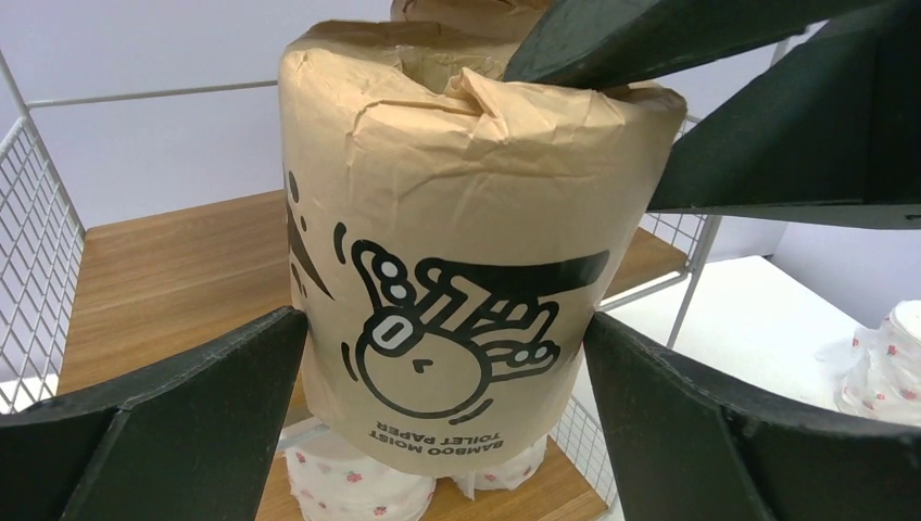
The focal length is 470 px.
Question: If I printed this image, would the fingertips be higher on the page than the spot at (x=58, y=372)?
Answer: yes

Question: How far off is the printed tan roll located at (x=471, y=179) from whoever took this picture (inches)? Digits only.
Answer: 3.4

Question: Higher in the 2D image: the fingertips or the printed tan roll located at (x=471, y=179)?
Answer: the printed tan roll located at (x=471, y=179)

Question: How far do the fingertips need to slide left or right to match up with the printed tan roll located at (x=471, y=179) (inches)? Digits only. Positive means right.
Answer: +0.3

